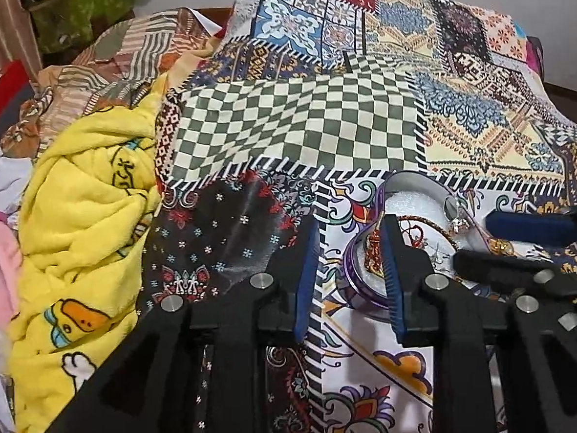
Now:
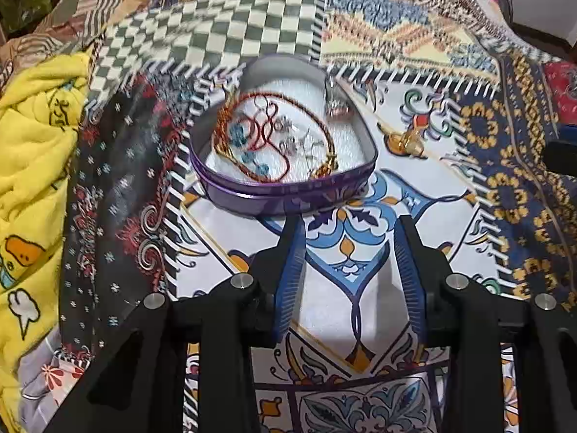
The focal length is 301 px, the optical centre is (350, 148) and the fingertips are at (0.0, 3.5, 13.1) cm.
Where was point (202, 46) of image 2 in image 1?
[315, 146]
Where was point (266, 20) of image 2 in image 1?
[373, 122]
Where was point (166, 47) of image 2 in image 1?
[270, 138]
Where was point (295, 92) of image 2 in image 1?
[422, 208]
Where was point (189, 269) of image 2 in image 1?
[334, 369]
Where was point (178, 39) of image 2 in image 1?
[287, 134]
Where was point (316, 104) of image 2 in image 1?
[437, 217]
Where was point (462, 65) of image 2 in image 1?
[538, 168]
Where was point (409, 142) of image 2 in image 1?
[502, 244]
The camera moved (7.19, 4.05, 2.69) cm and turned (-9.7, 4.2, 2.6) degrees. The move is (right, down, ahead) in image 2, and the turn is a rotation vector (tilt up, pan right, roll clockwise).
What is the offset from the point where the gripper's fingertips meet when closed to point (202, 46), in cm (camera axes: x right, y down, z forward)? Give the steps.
Match in image 1: (315, 146)
Lens distortion: too large to triangulate
Estimated depth ≈ 20.9 cm
Right of the camera ≈ -11.9 cm
Down from the camera ≈ -8.1 cm
Offset = (right, down, depth) − fingertips = (-11.9, -8.1, 20.9) − (0.0, 3.5, 13.1) = (-11.9, -11.6, 7.8) cm
Would the fingertips close on that exact spot? no
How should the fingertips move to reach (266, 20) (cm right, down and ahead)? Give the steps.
Match in image 1: (373, 122)
Lens distortion: too large to triangulate
Estimated depth ≈ 23.6 cm
Right of the camera ≈ -7.3 cm
Down from the camera ≈ -11.1 cm
Offset = (right, down, depth) − fingertips = (-7.3, -11.1, 23.6) − (0.0, 3.5, 13.1) = (-7.3, -14.6, 10.5) cm
Would the fingertips close on that exact spot? no
